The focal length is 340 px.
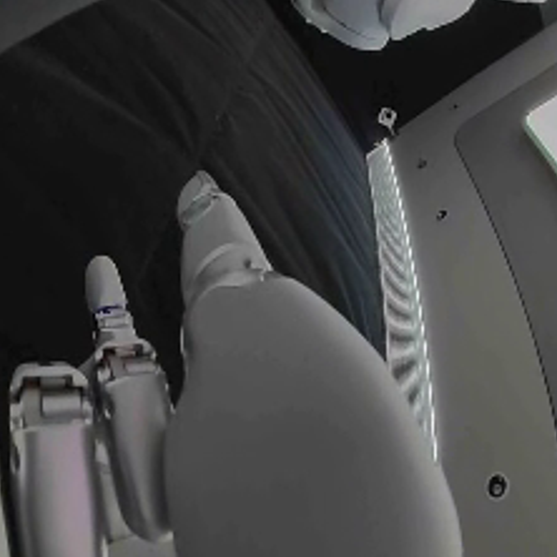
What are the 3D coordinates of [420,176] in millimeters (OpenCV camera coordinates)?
(1101, -629, 2532)

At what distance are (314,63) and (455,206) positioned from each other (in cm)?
150.7

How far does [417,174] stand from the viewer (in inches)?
101.18

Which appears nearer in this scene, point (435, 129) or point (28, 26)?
point (28, 26)

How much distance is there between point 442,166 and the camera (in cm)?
239.6

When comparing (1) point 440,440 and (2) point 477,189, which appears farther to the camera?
(2) point 477,189

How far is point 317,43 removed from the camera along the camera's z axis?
2690 mm

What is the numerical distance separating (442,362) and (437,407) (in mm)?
196

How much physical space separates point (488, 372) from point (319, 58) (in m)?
2.325

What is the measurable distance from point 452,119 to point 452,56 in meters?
0.506

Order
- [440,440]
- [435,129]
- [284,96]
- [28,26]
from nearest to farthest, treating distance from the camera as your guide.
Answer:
1. [28,26]
2. [440,440]
3. [284,96]
4. [435,129]

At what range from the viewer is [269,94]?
5.650 feet

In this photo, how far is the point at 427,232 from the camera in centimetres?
216.7

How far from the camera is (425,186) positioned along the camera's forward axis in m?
2.419

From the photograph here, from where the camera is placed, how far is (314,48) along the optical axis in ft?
8.908

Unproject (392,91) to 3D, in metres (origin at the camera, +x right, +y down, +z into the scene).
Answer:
(1.056, -1.326, 2.877)

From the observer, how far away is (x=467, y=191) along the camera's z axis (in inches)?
82.20

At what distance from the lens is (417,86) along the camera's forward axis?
2833 millimetres

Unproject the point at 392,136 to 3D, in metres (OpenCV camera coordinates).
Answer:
(1.091, -1.058, 3.083)

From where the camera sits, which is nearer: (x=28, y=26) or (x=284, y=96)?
(x=28, y=26)

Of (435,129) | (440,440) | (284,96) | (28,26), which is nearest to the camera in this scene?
(28,26)

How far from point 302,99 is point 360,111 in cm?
103.5

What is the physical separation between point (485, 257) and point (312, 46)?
191.4 centimetres
